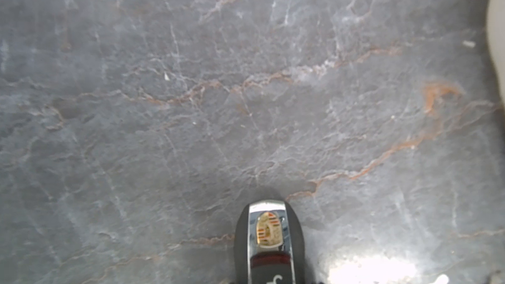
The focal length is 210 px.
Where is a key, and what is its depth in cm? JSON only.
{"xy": [270, 243], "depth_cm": 8.3}
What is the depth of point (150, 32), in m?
0.09
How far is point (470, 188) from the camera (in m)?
0.10
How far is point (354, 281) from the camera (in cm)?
9.8
